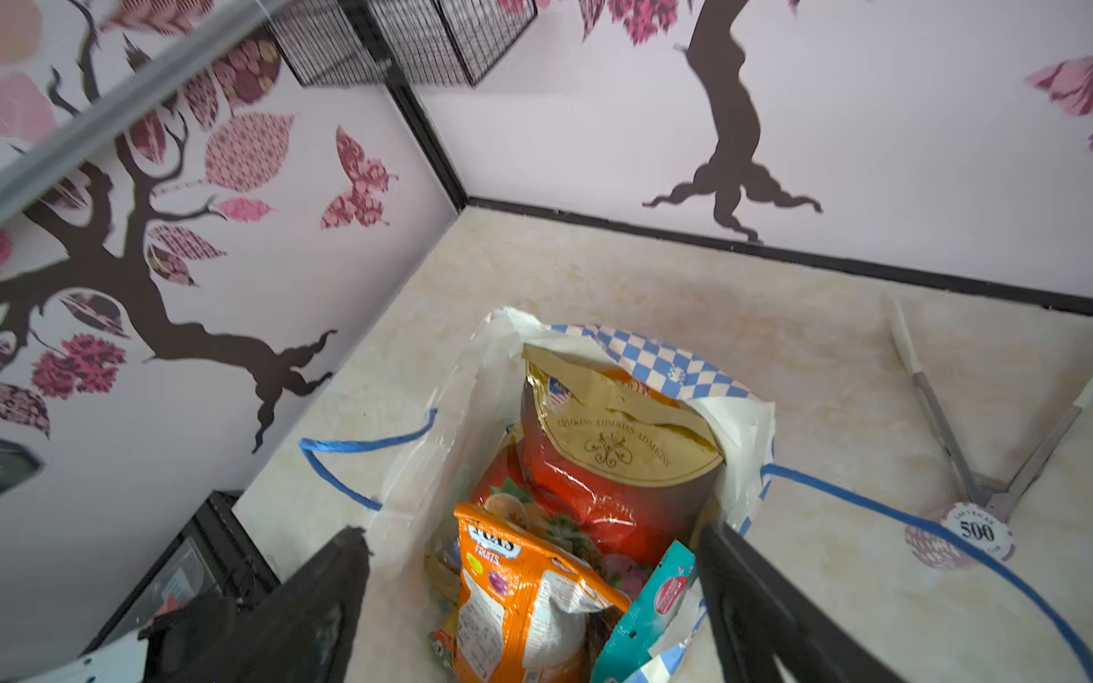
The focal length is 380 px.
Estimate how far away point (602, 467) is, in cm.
31.8
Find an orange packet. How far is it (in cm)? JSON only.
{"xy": [529, 591], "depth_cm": 26.2}
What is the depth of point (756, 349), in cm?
49.3
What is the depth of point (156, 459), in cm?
60.2
